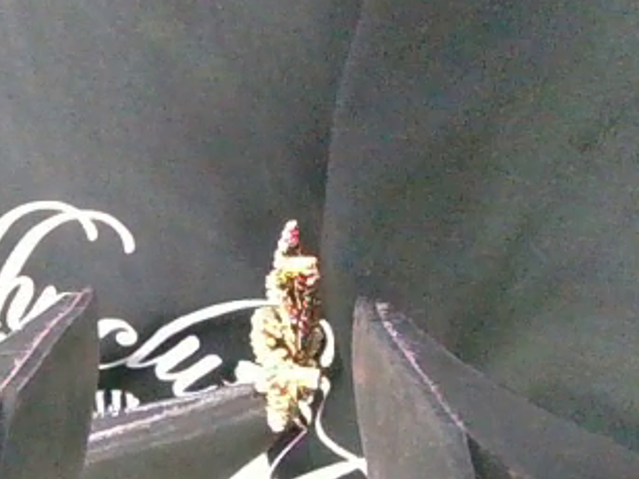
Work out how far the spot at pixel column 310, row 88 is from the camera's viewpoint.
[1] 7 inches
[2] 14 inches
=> [1]
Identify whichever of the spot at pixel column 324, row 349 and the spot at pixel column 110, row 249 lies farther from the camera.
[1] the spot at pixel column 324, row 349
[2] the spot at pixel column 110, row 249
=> [2]
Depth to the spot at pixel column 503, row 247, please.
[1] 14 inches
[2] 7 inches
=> [2]
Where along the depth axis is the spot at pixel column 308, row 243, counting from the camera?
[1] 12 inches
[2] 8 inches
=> [2]
